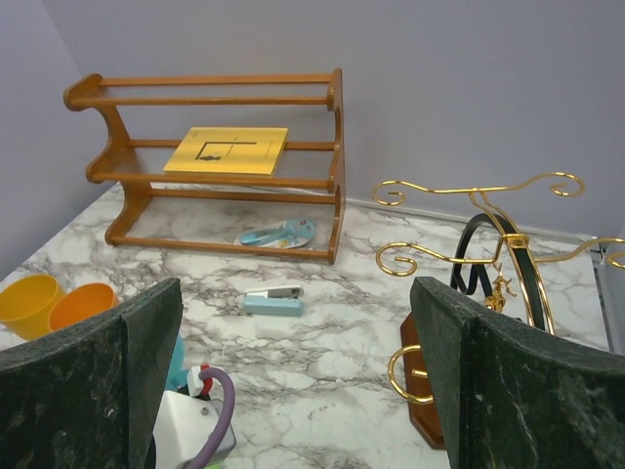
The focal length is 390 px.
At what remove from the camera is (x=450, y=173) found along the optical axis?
2.495 feet

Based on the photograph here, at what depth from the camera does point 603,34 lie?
1.763 ft

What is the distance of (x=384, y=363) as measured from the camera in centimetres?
58.4

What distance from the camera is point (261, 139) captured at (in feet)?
2.50

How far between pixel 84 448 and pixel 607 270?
0.85 m

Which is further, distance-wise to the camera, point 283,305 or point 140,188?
point 140,188

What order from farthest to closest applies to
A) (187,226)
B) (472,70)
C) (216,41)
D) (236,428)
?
(187,226), (216,41), (472,70), (236,428)

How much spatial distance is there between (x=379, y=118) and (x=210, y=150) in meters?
0.33

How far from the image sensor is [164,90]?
0.72m

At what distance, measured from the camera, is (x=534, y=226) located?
772 millimetres

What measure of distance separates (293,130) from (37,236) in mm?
639

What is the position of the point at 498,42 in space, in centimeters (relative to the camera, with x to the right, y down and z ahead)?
(28.4, -29.9, 58.6)

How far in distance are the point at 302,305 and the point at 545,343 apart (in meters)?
0.58

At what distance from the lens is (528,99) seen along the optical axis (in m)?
0.62

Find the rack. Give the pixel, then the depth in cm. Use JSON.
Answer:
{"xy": [517, 242], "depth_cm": 34.8}

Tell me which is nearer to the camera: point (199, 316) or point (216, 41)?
point (199, 316)

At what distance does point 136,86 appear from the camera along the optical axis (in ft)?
2.39

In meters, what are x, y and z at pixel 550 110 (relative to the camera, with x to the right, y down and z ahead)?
(0.388, -0.206, 0.625)
